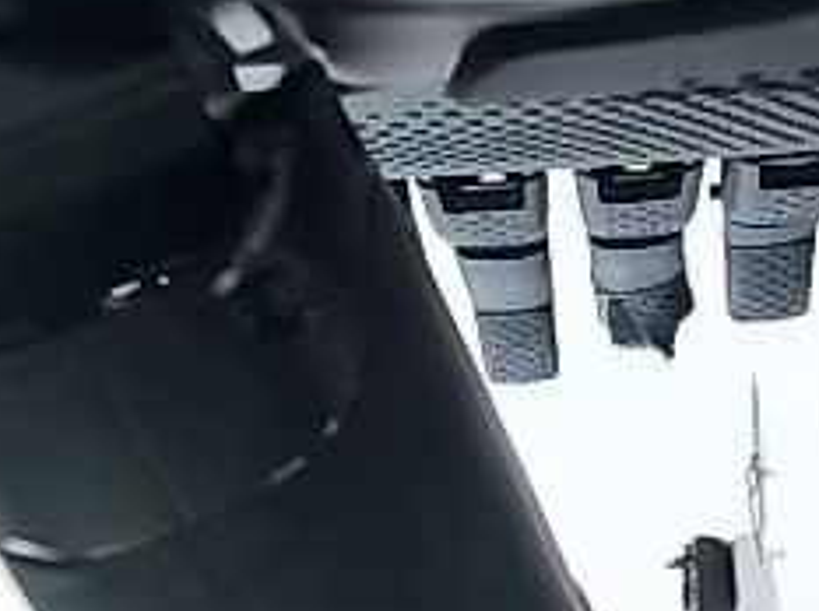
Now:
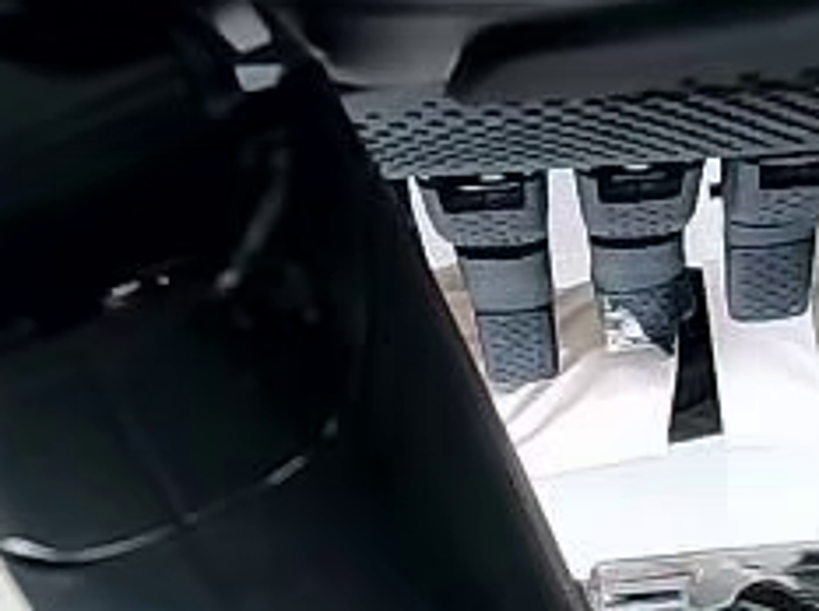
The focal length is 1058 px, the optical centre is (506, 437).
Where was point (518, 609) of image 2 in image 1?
on the gripper
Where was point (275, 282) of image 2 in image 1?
on the gripper
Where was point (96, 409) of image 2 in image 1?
on the gripper
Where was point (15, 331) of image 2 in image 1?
on the gripper
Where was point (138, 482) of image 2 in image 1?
on the gripper
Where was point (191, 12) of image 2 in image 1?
on the gripper
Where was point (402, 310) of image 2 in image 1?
on the gripper
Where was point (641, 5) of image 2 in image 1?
on the gripper
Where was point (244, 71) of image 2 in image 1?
on the gripper
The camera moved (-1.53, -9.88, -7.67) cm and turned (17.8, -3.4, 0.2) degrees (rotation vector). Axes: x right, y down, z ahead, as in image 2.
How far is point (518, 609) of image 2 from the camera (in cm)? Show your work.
Match in image 1: it moves with the camera, so can't triangulate
Depth ~ 7.7 cm
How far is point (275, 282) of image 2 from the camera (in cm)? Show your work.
Match in image 1: it moves with the camera, so can't triangulate
Depth ~ 6.1 cm
